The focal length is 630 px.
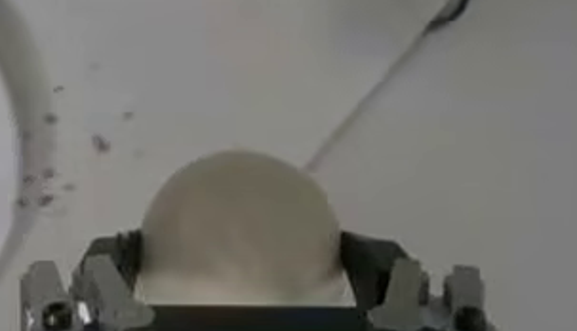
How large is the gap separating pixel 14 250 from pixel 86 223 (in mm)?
54

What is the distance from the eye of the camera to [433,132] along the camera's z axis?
59.9 centimetres

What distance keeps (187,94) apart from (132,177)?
76 mm

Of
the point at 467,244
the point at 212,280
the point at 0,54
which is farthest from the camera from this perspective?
the point at 467,244

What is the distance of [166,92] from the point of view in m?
0.460

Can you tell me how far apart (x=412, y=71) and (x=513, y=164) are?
172mm

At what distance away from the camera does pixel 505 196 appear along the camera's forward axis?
26.46 inches

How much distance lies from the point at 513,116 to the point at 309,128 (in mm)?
231

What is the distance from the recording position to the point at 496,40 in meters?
0.602

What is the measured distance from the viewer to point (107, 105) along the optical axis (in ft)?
1.447

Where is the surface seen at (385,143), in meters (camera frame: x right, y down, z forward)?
(0.084, -0.021, 0.576)

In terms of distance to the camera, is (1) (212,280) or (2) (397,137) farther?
(2) (397,137)

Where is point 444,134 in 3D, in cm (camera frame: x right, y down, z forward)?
(14.2, -3.1, 60.7)

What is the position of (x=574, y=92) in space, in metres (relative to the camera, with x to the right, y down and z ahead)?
(0.288, -0.076, 0.675)

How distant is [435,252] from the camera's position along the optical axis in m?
0.647

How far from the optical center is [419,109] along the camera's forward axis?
583 mm

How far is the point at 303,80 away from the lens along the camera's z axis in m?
0.515

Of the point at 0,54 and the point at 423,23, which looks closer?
the point at 0,54

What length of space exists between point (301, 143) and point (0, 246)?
248mm

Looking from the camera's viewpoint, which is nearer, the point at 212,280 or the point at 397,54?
the point at 212,280

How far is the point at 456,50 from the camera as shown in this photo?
58.2 centimetres

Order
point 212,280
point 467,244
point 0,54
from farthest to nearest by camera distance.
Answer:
point 467,244
point 0,54
point 212,280

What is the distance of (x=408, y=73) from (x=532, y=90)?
6.16 inches
